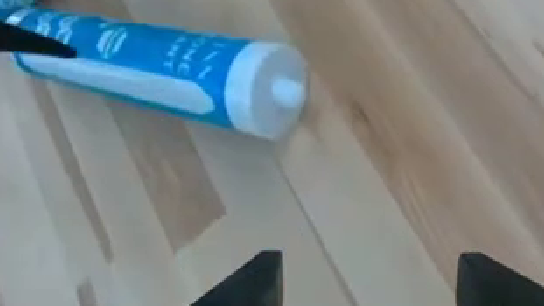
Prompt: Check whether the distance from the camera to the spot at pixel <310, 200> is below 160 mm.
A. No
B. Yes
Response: A.

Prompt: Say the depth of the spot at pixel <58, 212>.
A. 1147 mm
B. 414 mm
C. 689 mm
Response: B.

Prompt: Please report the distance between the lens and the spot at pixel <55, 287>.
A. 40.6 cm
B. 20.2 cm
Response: A.

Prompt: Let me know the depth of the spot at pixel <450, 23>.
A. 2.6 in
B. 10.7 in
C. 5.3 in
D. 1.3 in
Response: B.

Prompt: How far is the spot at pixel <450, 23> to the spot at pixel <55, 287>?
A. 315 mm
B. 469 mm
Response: A.

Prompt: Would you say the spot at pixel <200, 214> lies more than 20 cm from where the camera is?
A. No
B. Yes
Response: B.

